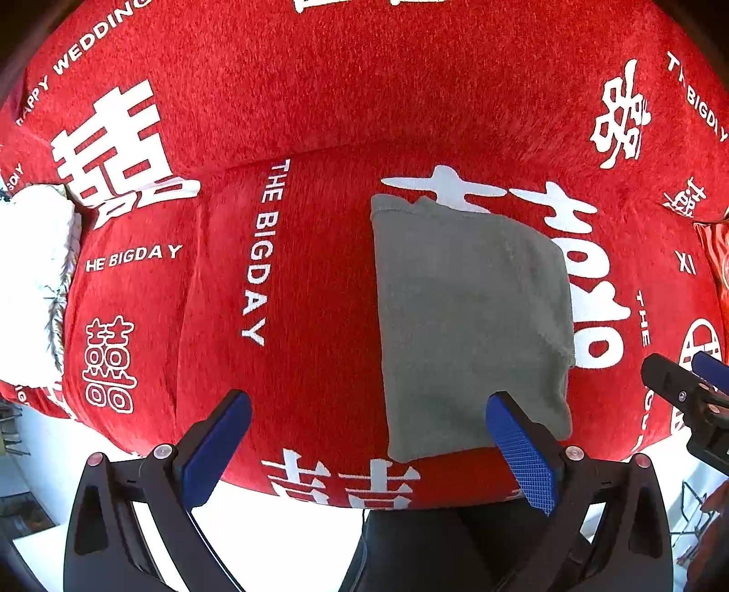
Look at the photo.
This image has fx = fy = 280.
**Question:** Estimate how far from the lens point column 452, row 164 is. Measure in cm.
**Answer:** ~38.8 cm

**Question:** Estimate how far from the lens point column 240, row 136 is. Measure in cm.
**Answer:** ~33.7 cm

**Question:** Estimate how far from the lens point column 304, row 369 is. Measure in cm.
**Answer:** ~32.3 cm

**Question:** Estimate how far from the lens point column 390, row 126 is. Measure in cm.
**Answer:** ~33.8 cm

